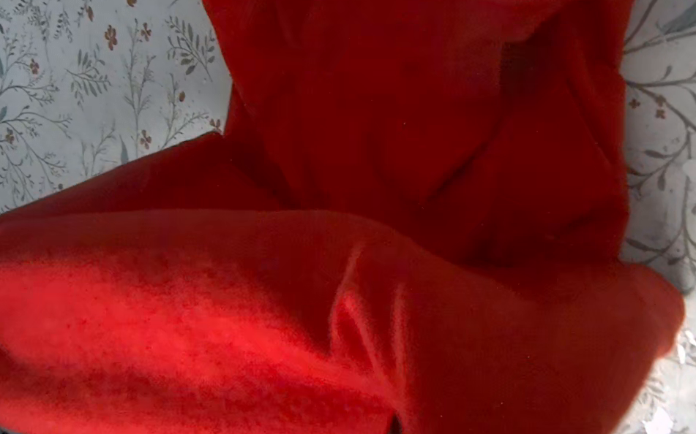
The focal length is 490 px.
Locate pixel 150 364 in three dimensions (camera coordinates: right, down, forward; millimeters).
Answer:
(-50, 35, 150)

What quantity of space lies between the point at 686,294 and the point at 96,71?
437 millimetres

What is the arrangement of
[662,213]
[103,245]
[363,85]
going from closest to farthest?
[103,245] < [662,213] < [363,85]

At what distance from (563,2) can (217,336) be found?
14.8 centimetres

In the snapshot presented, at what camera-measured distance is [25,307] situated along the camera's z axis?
0.577ft

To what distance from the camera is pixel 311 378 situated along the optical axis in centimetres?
12.0

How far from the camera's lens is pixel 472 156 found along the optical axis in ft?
0.688

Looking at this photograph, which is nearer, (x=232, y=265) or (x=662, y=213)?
(x=232, y=265)

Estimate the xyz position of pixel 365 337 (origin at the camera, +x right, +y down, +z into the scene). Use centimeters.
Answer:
(0.4, 2.1, 10.0)

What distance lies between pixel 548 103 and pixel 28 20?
0.480 metres

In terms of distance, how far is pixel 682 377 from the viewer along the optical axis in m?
0.196

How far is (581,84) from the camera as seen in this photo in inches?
6.77

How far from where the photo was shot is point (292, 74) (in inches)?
10.68

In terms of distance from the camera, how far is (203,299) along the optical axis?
0.133m

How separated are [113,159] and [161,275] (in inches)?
13.19

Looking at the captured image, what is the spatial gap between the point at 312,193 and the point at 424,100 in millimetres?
80

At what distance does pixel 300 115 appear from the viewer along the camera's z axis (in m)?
0.273

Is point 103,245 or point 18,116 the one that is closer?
point 103,245

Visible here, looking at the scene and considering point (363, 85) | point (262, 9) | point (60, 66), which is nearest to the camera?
point (363, 85)

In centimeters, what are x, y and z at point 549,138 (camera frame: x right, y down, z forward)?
(8.1, -3.0, 18.6)

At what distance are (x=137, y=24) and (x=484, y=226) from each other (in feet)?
1.002

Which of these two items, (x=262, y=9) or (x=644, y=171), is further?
(x=262, y=9)

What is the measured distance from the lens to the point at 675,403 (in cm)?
20.1
